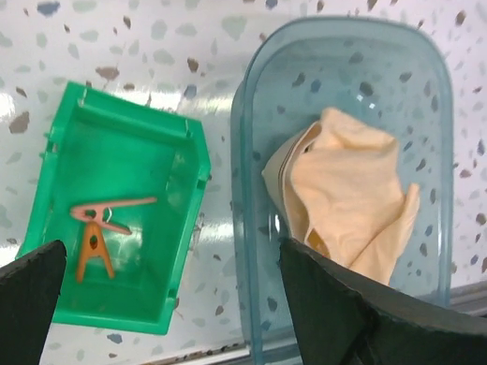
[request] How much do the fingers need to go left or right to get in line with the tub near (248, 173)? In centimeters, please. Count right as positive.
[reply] 5.2
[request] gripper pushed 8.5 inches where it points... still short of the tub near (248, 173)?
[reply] nope
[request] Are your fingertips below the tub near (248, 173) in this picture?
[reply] yep
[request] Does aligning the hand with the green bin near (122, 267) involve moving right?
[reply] nope
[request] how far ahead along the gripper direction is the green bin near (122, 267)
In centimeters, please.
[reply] 9.3
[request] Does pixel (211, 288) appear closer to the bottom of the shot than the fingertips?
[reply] yep
